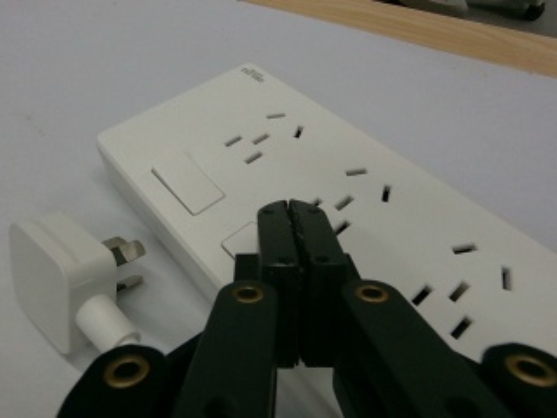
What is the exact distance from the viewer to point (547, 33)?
152.7 centimetres

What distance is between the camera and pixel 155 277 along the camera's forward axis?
0.457 feet

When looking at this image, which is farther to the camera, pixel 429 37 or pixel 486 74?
pixel 429 37

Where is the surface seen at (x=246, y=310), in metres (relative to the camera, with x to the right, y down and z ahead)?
(-0.006, 0.018, 0.066)

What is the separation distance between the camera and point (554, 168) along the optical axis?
0.587ft

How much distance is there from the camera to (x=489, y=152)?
7.28 inches

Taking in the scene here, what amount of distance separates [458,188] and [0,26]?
320 millimetres

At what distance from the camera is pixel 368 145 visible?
0.491ft

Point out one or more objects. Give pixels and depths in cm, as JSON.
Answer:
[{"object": "strip", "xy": [164, 220], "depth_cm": 12.6}]

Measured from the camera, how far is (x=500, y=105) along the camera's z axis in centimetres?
20.8

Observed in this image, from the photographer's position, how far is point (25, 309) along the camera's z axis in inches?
4.79

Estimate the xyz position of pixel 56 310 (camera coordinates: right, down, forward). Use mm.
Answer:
(-65, 30, 106)

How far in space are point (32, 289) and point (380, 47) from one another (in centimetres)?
23.0

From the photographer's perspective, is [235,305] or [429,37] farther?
[429,37]

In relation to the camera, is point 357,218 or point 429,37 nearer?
point 357,218

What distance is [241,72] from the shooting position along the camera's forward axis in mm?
182

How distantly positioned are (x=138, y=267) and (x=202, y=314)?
3.3 cm

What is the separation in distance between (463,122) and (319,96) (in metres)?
0.075
